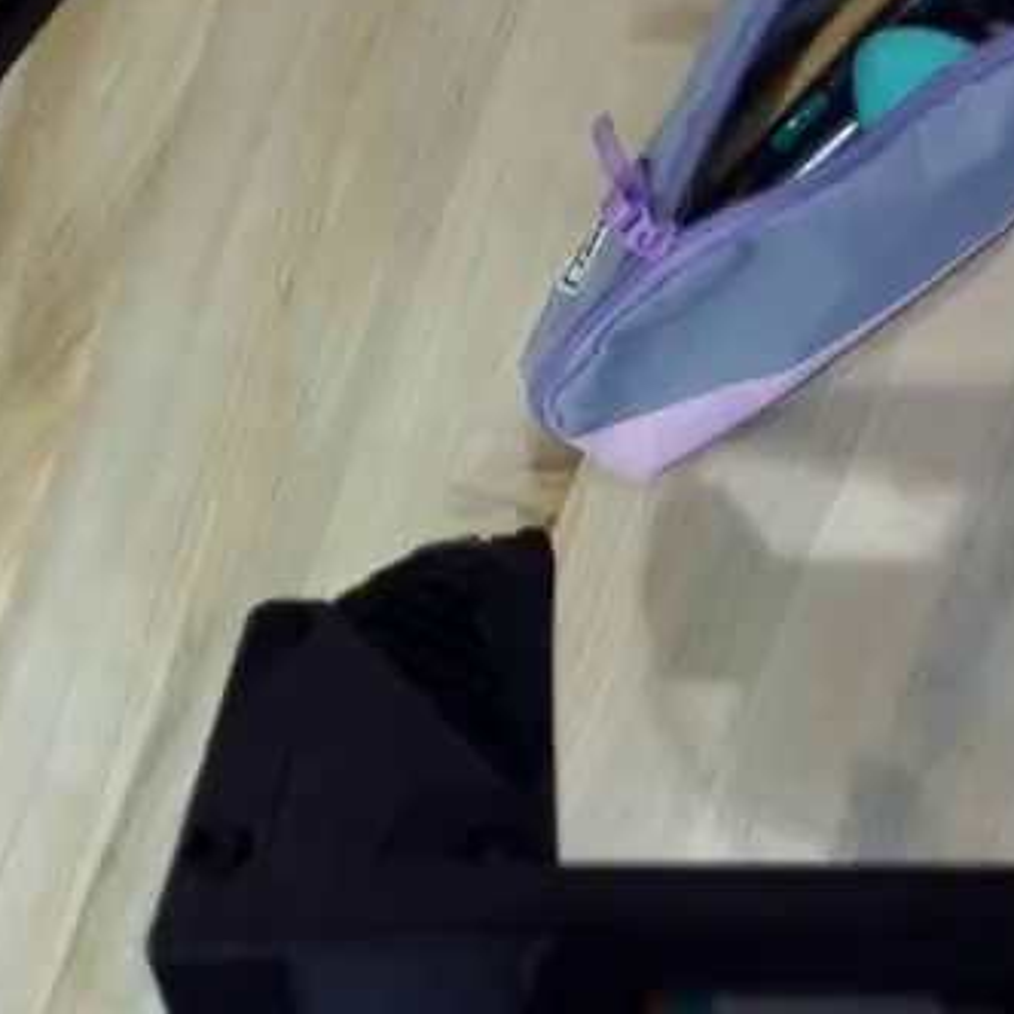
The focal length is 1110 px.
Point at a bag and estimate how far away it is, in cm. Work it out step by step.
Location: (710, 306)
Edges: (696, 59), (939, 278)
Span in the image = √((939 - 696)² + (278 - 59)²) = 327 px
Real span ≈ 9.8 cm
Distance = focal length · real span / span in the image = 1110 · 9.8 / 327 = 33.3 cm
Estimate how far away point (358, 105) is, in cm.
45.6
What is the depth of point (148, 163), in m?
0.49
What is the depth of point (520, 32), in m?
0.43
